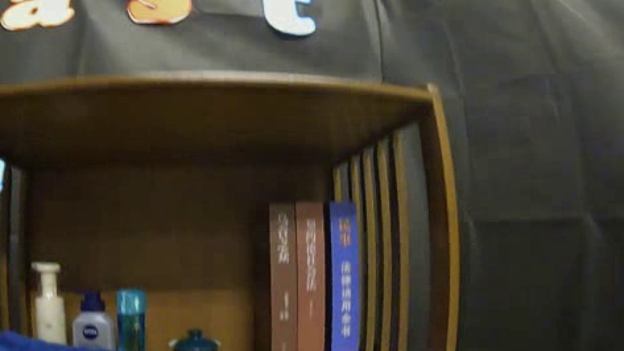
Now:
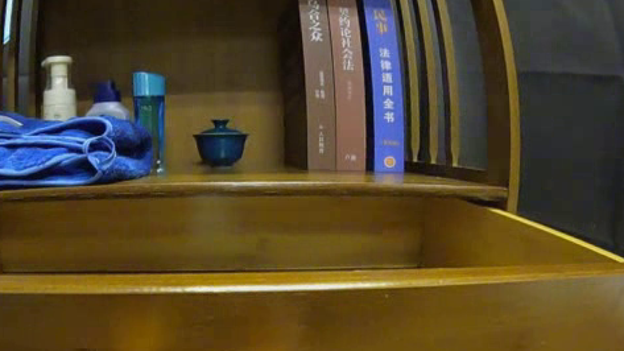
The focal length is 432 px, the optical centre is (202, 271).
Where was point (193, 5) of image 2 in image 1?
[171, 198]
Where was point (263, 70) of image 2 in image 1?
[235, 268]
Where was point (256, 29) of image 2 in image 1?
[229, 224]
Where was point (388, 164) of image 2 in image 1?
out of view
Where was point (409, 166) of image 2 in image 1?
out of view
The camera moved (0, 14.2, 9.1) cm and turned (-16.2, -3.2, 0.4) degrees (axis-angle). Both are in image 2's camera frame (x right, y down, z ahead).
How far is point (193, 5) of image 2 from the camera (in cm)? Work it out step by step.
Match in image 1: (171, 198)
Lens distortion: too large to triangulate
Depth ≈ 55.2 cm
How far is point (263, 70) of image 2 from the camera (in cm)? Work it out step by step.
Match in image 1: (235, 268)
Lens distortion: too large to triangulate
Depth ≈ 58.6 cm
